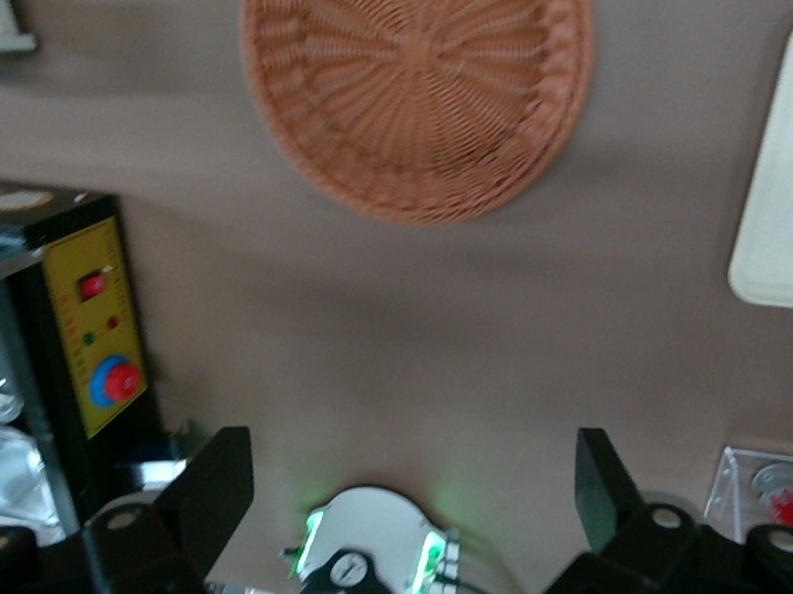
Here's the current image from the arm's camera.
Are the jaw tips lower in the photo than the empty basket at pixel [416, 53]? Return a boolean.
True.
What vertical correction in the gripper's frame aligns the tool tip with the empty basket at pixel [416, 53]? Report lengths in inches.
7.0 in up.
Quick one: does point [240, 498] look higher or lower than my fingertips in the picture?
Lower.
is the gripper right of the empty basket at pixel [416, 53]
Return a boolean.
True
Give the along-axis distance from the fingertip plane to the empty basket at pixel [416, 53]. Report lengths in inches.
Approximately 14.2 in.
